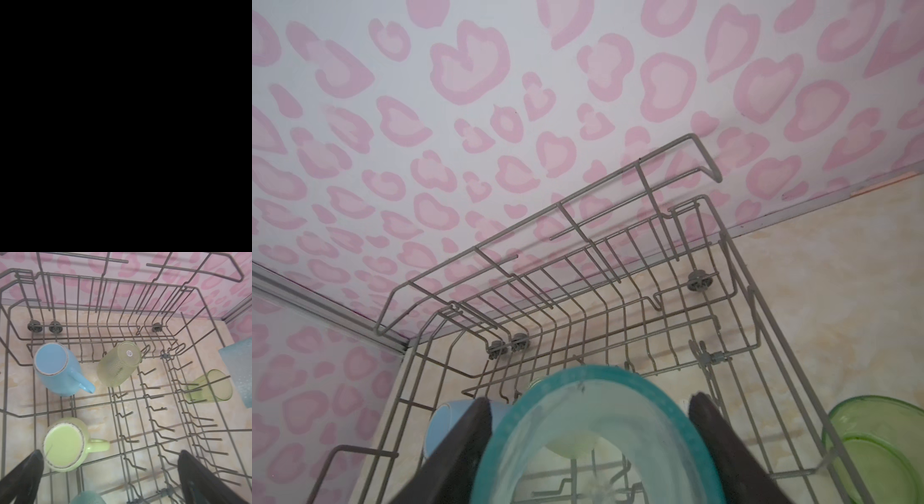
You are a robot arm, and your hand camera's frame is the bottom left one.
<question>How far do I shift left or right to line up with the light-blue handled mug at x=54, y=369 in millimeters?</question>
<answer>Left 84mm</answer>
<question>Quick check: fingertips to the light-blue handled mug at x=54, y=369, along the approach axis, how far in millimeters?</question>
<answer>Around 147mm</answer>
